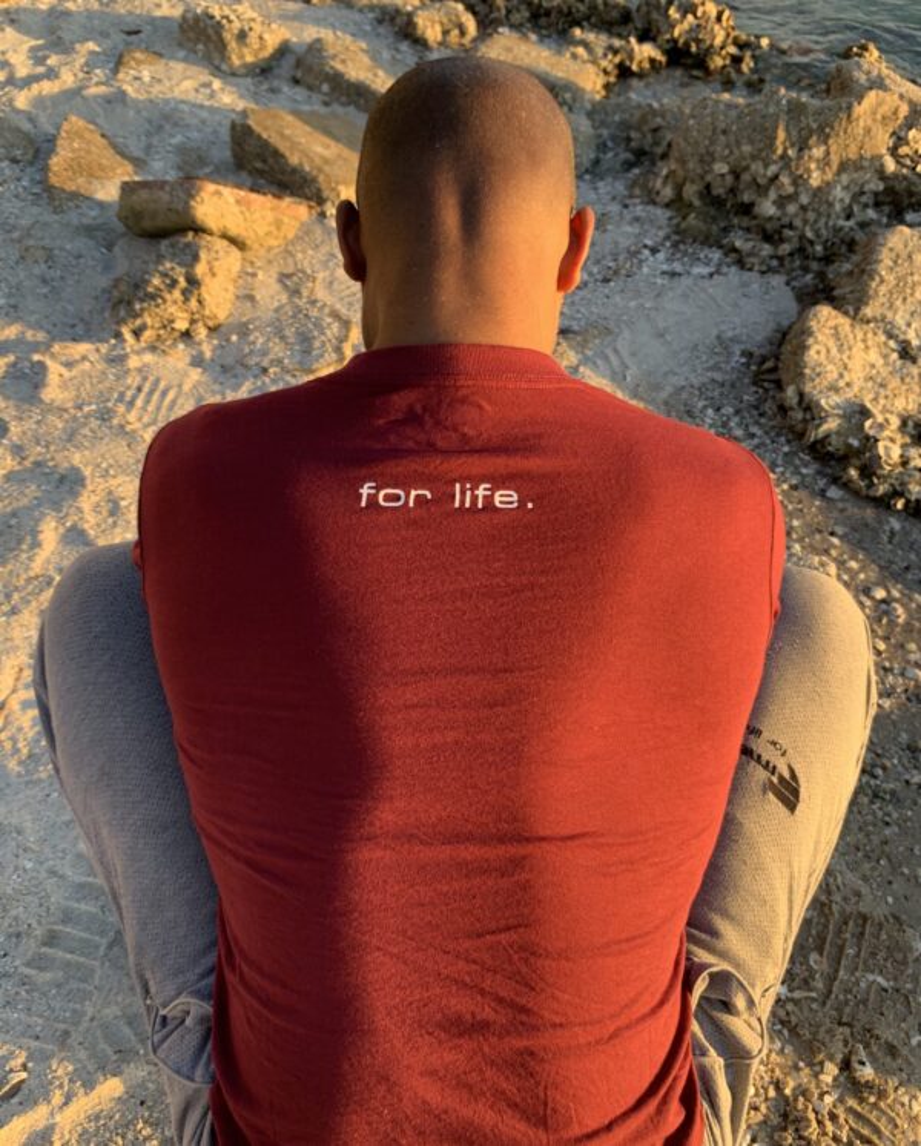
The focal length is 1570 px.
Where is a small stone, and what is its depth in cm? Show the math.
Pixel: (209, 210)
Edge pixels: (118, 201), (303, 221)
Span in the image = √((303 - 118)² + (221 - 201)²) = 186 px
Real span ≈ 33.6 cm
Distance = focal length × real span / span in the image = 1570 × 33.6 / 186 = 283.6 cm
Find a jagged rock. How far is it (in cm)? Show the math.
Pixel: (783, 166)
Edge pixels: (657, 172), (884, 160)
Span in the image = √((884 - 657)² + (172 - 160)²) = 227 px
Real span ≈ 43.2 cm
Distance = focal length × real span / span in the image = 1570 × 43.2 / 227 = 298.8 cm
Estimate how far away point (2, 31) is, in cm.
350.5
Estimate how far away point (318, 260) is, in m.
2.969
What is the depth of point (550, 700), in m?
1.135
